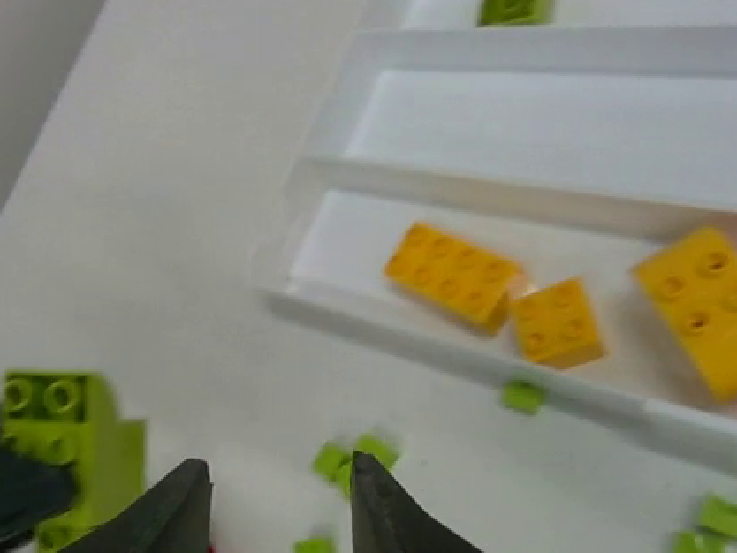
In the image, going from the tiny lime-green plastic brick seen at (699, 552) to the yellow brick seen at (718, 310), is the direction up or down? up
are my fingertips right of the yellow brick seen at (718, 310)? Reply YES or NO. NO
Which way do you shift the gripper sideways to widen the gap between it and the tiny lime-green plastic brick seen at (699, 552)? left
